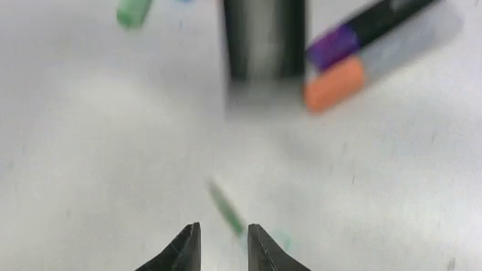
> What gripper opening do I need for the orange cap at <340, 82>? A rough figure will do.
About 2 centimeters
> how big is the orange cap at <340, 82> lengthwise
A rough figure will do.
About 5 centimeters
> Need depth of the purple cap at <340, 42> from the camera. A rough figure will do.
About 26 centimeters
